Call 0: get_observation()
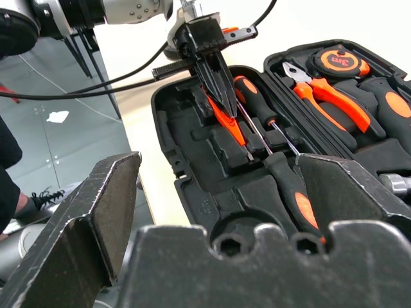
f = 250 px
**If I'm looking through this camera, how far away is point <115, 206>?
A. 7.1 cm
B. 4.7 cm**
A

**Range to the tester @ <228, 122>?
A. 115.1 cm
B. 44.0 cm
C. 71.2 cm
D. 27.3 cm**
D

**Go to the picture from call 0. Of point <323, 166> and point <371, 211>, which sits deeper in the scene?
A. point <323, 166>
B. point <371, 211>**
A

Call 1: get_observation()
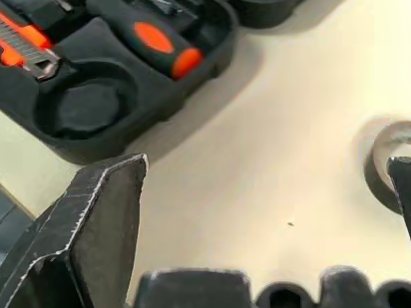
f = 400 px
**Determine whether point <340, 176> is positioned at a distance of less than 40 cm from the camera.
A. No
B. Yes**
B

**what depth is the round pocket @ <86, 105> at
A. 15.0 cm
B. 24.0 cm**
B

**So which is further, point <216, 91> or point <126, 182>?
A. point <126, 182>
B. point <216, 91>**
B

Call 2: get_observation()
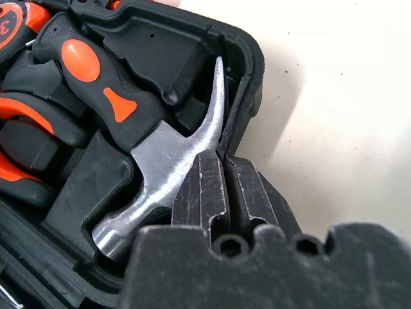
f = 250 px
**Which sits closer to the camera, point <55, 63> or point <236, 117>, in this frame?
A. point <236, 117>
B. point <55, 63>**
A

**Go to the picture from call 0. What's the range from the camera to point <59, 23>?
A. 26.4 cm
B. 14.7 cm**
A

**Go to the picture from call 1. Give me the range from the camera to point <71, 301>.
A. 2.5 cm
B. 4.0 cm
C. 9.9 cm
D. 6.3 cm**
D

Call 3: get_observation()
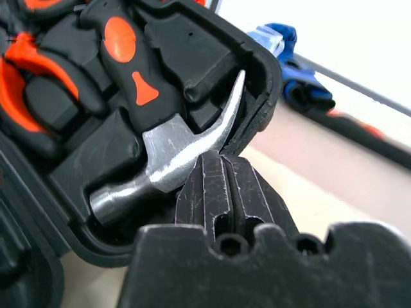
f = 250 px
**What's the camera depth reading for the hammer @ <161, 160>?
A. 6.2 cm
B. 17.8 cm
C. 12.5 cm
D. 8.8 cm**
C

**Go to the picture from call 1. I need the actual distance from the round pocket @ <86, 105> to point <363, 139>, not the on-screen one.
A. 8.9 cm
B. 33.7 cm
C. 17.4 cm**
C

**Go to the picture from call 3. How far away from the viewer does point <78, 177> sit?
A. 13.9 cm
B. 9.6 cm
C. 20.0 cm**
A

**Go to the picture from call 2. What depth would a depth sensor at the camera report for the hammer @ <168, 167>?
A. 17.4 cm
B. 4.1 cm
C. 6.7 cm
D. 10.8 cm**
D

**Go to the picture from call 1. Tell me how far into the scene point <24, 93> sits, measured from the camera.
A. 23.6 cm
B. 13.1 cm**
A

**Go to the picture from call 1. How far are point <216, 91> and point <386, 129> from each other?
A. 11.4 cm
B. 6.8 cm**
A

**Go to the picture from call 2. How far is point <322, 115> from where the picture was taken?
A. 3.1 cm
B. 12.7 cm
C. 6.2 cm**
B

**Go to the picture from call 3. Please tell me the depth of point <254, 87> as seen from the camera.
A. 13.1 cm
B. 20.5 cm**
A

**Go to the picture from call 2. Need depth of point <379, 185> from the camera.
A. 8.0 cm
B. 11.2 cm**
B

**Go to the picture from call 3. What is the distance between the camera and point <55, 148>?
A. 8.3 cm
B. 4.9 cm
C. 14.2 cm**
C

